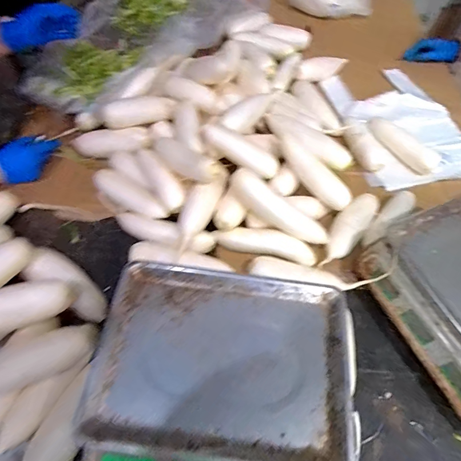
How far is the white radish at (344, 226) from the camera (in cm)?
67.1
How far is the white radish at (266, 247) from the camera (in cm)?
67.8
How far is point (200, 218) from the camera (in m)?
0.61
